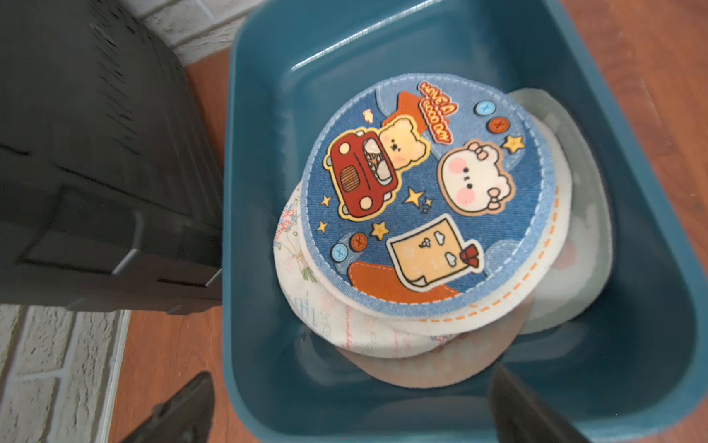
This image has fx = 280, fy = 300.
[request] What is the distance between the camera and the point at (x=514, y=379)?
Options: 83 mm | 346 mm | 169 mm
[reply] 83 mm
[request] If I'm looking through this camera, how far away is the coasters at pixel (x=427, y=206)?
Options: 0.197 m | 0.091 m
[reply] 0.197 m
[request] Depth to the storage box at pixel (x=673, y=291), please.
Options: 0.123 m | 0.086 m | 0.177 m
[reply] 0.123 m
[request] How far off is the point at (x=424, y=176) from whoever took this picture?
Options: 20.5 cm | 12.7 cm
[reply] 20.5 cm
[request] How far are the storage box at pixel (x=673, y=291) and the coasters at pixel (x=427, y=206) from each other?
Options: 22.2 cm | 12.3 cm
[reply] 12.3 cm
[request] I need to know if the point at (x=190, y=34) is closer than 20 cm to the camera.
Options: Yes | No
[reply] No
